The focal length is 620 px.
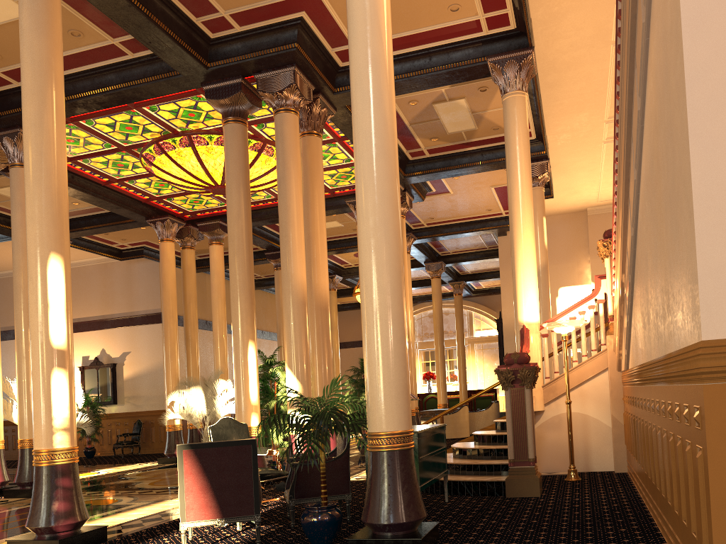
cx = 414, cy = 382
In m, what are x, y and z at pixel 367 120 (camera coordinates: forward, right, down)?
(4.73, -0.37, -2.01)

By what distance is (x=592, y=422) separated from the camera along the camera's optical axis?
8489 millimetres

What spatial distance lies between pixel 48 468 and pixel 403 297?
11.6 ft

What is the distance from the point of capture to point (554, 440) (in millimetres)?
8623

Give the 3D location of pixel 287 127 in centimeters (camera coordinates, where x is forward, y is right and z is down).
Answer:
(872, -180, -360)

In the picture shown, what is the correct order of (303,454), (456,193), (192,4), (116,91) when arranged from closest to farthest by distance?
1. (303,454)
2. (192,4)
3. (116,91)
4. (456,193)

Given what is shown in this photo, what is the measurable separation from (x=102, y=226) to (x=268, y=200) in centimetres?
424

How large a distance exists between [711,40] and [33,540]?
19.9 feet

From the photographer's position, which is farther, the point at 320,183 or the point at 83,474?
the point at 83,474

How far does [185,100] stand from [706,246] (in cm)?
948

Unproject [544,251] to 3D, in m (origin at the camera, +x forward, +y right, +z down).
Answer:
(12.78, 2.71, -2.70)

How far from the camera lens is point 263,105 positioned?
10.2 m

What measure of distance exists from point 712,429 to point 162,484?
31.2 ft

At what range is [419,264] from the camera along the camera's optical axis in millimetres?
22256

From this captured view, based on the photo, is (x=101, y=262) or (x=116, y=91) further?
(x=101, y=262)

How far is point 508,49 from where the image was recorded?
28.5 feet

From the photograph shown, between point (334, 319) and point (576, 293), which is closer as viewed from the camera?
point (576, 293)

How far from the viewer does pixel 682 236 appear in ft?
10.5

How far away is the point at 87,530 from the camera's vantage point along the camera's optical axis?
18.6 feet

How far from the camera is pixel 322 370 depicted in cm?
942

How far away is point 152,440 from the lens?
748 inches

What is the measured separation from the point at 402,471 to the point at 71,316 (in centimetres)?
354

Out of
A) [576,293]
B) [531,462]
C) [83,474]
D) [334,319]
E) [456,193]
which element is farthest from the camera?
[334,319]
